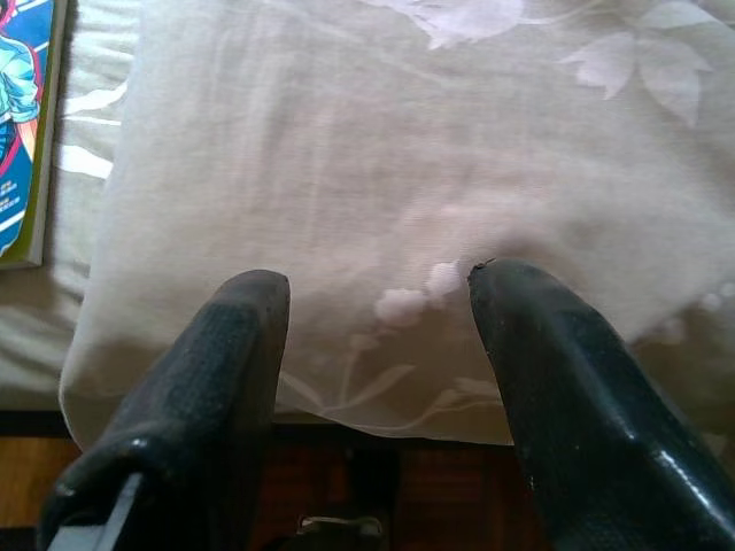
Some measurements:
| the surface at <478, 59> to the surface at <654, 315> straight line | 0.119 meters |
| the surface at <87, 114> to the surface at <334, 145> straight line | 0.203 meters |
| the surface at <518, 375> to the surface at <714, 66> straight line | 0.173 meters |
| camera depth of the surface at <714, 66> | 0.175 meters |
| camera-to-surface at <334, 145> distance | 0.179 meters |
